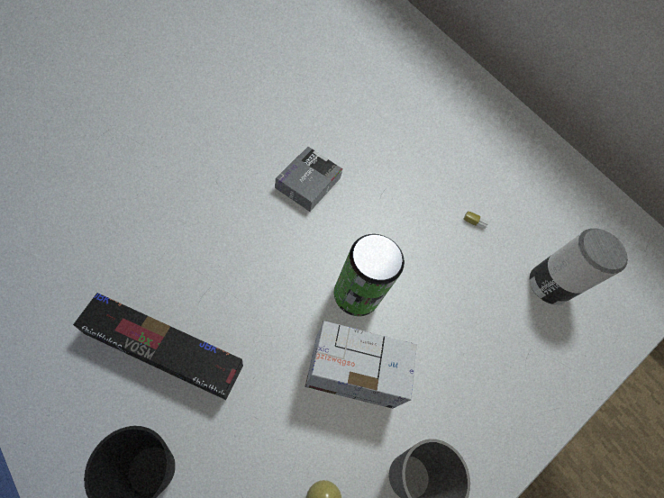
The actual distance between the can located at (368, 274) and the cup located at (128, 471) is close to 33.9 cm.
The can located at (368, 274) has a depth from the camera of 48.6 cm.
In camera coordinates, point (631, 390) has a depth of 145.7 cm.
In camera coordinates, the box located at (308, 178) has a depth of 65.3 cm.
